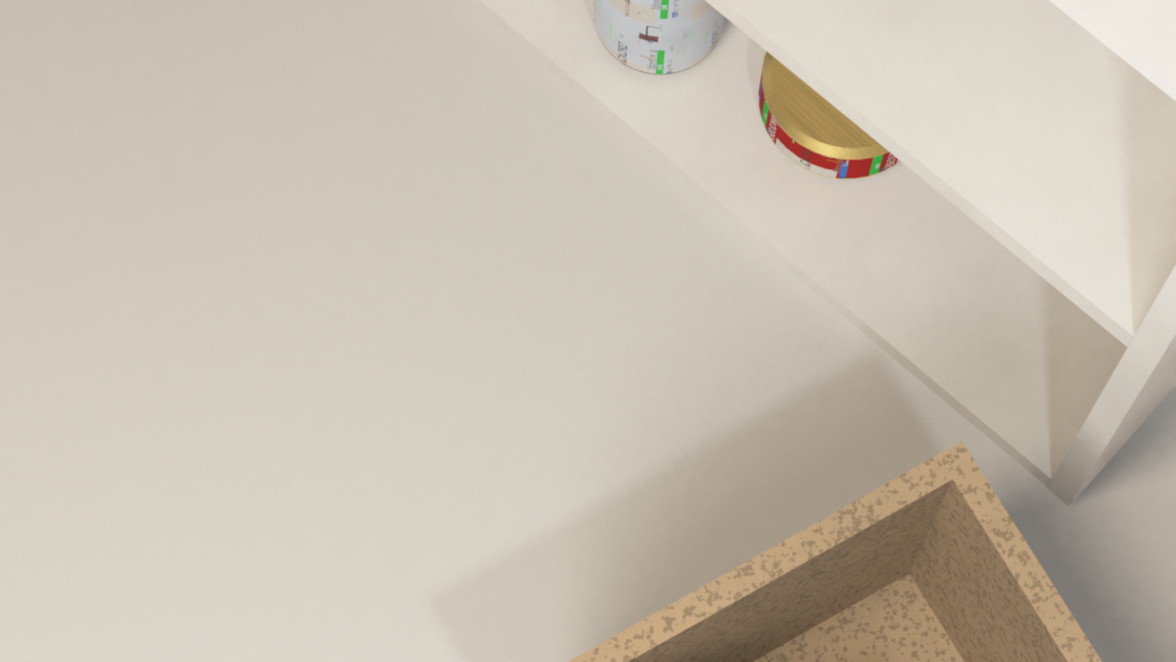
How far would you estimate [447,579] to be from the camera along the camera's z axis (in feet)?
4.725

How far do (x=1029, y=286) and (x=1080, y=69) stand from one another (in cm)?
21.9

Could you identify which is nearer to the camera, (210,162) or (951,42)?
(951,42)

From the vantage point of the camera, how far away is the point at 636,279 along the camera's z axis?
4.884ft

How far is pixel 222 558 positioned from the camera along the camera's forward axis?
4.733 feet

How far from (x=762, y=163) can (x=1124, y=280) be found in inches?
11.39

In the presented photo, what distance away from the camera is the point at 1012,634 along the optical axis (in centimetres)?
131.9

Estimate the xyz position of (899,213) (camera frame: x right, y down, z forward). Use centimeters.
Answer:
(15.3, -5.8, 148.6)

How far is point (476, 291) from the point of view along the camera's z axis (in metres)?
1.486

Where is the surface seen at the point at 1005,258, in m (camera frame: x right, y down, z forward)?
(0.204, -0.036, 1.479)

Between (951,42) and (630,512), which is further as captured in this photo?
(630,512)

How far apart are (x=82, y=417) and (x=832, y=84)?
0.423m

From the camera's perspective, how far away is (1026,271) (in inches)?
58.16

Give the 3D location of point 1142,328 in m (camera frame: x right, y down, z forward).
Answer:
(0.224, -0.001, 1.223)

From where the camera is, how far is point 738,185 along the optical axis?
149.0 cm

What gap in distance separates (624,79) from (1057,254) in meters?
0.326

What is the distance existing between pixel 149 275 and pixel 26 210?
0.232 ft

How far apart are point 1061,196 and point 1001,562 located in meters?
0.156

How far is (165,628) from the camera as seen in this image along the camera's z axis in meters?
1.431

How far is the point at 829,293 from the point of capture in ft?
4.833
